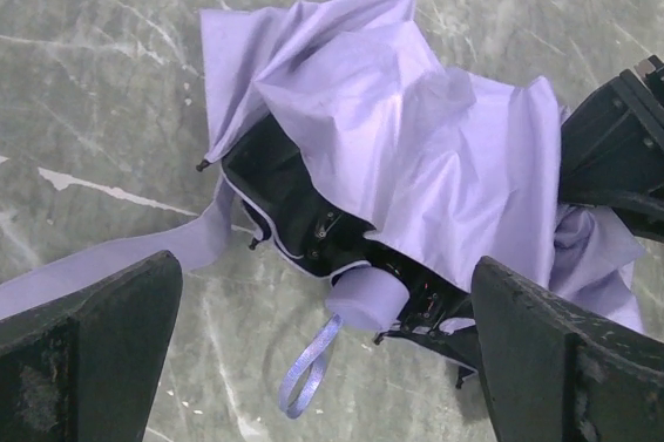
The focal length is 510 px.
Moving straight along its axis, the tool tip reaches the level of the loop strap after 1.5 in.
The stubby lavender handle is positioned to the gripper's right.
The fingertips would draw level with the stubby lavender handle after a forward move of 1.7 in.
